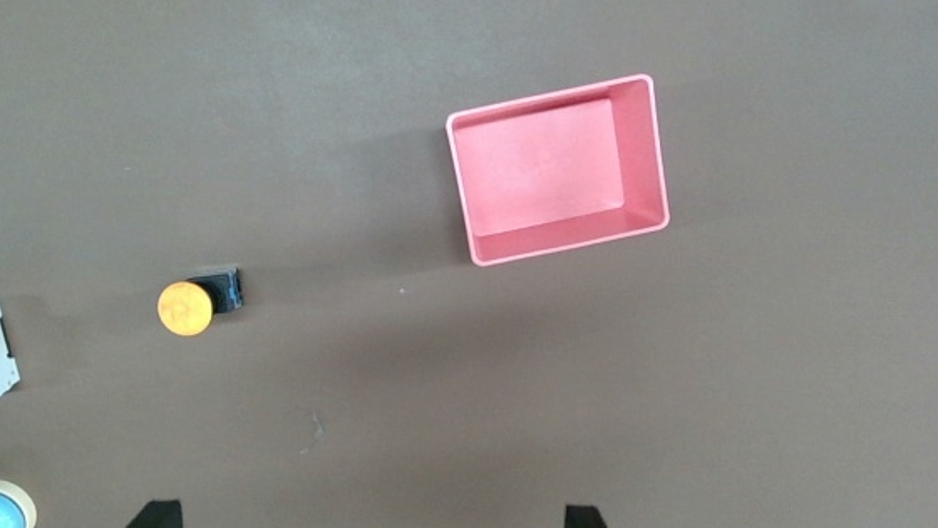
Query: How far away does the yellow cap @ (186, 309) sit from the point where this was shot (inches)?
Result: About 17.9 inches from the camera.
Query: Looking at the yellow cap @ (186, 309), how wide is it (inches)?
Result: It measures about 1.5 inches.
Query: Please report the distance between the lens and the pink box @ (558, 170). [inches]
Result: 20.5 inches.
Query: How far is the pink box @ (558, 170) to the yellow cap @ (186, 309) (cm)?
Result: approx 30.3 centimetres
